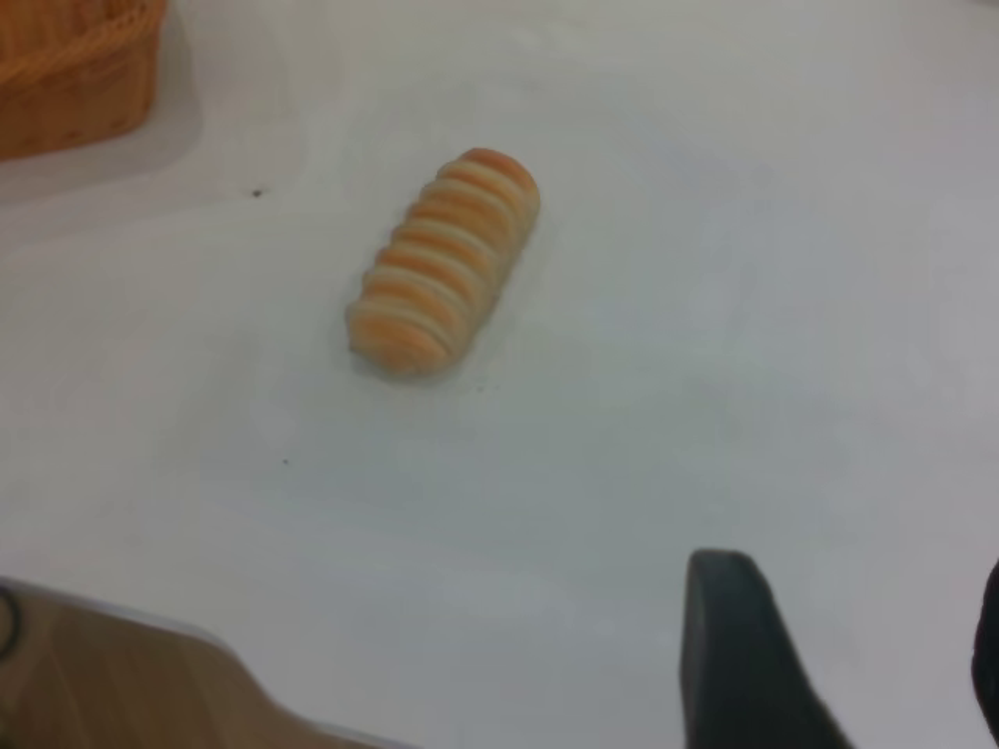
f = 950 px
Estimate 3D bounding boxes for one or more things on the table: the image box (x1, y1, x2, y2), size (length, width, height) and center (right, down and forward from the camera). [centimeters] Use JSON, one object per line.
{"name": "bread roll", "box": [347, 148, 540, 376], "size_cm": [13.8, 6.0, 4.4], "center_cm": [-2.6, -5.6, 50.3]}

